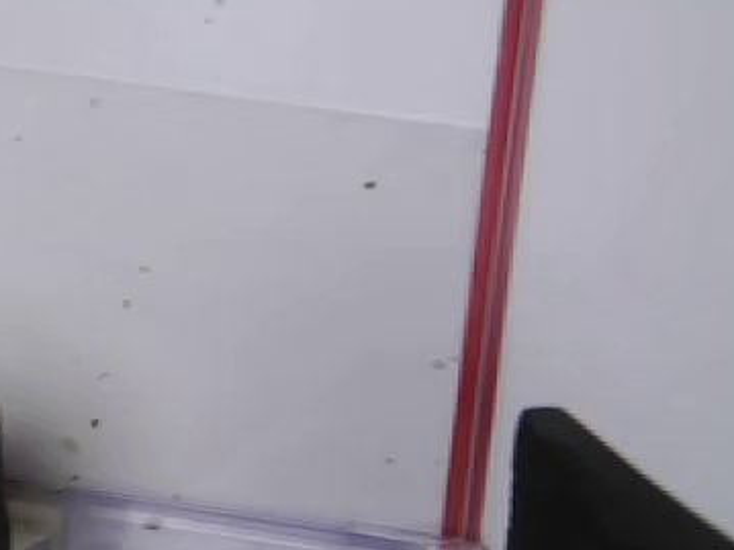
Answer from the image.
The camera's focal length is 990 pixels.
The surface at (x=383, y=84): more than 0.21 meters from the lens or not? yes
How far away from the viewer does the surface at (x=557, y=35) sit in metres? 0.274 meters
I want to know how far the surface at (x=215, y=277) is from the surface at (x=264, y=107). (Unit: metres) 0.050 meters
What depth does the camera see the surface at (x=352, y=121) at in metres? 0.275 meters
